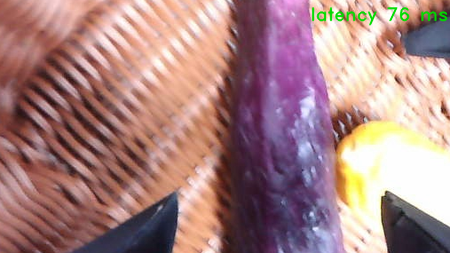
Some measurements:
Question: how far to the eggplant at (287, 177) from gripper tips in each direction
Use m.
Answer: 0.002 m to the right, 0.018 m up, 0.013 m back

